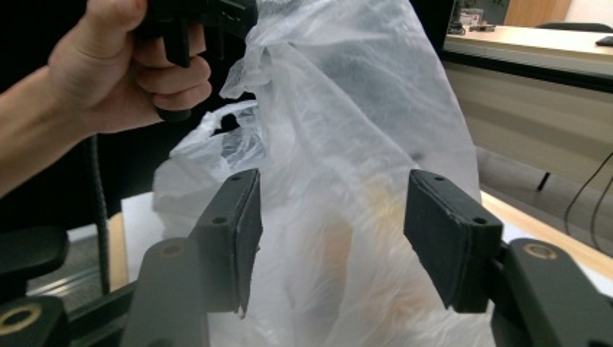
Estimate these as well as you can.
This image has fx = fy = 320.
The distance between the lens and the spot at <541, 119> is 132 cm.
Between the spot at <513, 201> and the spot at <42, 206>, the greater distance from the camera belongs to the spot at <513, 201>.
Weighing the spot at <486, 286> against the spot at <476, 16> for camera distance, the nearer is the spot at <486, 286>.
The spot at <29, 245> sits 40 cm from the camera.
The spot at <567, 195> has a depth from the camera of 155 cm.
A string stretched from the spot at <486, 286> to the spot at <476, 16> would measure 216 cm.
